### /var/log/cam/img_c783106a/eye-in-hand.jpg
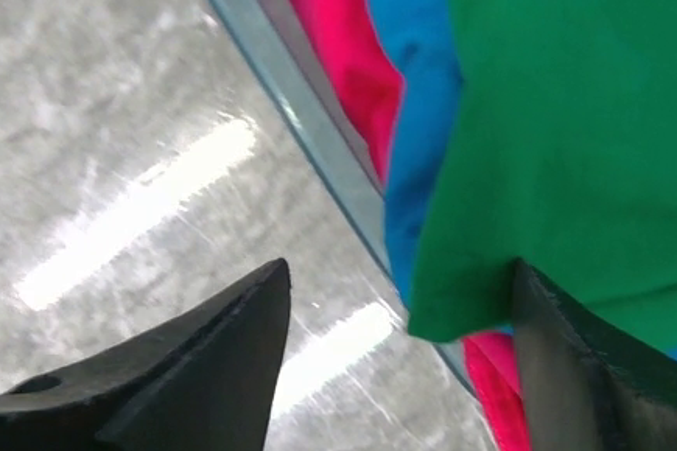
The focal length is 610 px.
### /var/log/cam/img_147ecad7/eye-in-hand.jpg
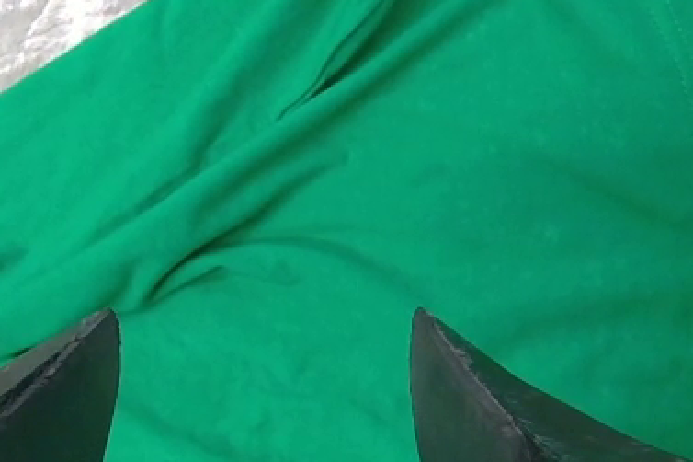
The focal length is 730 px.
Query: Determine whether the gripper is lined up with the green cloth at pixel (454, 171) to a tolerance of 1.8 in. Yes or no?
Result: No.
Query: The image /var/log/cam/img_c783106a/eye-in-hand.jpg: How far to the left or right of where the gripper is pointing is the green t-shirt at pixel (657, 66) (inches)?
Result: Right by 2.5 in.
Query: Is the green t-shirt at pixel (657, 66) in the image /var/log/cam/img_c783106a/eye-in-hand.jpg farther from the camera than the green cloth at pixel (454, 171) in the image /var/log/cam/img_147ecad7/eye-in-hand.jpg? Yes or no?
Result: No.
